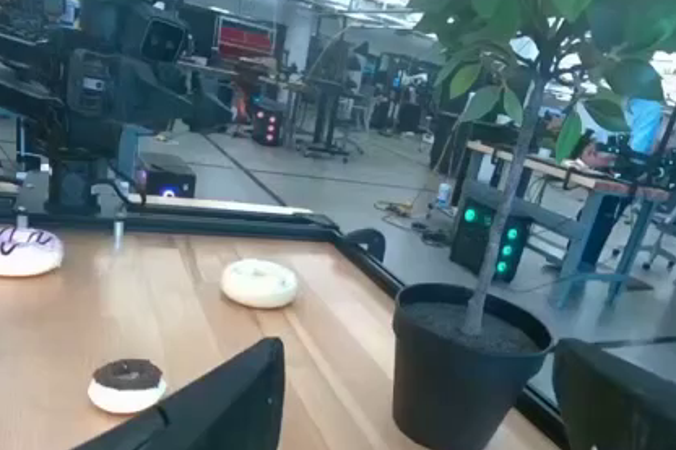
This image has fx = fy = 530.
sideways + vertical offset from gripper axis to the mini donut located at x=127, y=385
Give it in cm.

left: 17.4 centimeters, down: 14.1 centimeters

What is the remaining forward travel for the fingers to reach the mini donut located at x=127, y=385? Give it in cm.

22.1 centimeters

